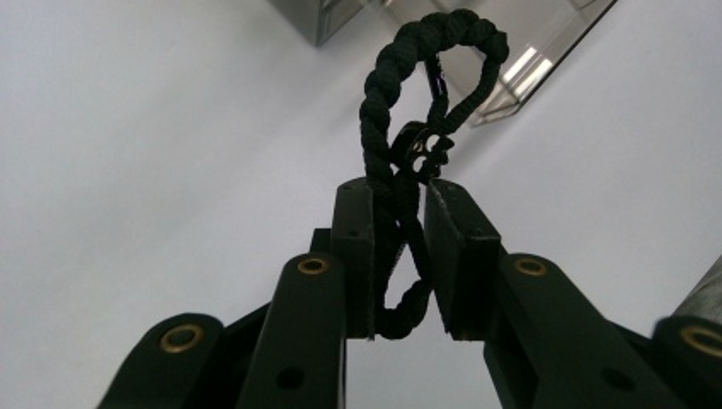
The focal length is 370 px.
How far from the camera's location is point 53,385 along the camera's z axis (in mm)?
195

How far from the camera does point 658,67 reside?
0.828 feet

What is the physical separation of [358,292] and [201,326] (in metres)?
0.033

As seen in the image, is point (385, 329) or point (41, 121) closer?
point (385, 329)

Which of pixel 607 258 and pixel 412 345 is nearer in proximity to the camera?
pixel 412 345

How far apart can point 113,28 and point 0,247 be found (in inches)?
5.13

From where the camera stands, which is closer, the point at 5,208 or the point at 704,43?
the point at 5,208

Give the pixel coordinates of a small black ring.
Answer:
(418,149)

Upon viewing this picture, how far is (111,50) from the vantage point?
200 mm

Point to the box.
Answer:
[509, 58]

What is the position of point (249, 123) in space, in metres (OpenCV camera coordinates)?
(-0.064, -0.046, 0.210)

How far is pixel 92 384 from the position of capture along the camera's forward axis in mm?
197

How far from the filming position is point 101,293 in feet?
0.650

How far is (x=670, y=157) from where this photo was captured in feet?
0.826

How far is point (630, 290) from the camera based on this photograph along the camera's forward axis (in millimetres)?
245

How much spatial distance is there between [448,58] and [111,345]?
254mm

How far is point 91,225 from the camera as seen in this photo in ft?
0.647

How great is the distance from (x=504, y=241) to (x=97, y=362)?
9.56 inches

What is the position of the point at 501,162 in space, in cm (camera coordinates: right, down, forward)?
(8.9, -2.7, 23.4)
